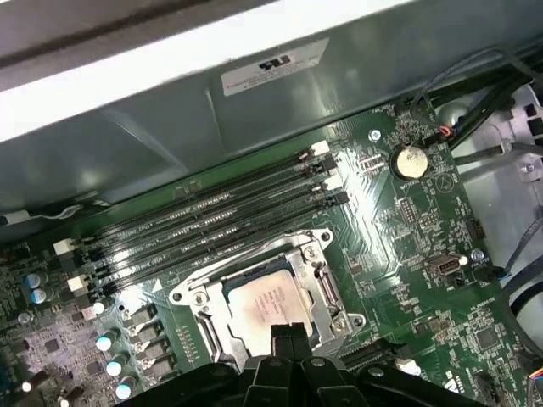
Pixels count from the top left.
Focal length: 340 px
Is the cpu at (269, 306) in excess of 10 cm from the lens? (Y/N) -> Y
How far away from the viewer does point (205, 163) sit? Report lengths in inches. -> Point (205, 163) sits about 7.2 in away.
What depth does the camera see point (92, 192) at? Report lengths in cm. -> I'd estimate 16.8 cm.
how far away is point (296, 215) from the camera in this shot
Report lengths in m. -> Somewhere near 0.201 m.
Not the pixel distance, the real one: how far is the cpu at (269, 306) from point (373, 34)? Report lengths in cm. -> About 14.7 cm.
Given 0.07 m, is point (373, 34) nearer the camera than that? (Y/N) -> N
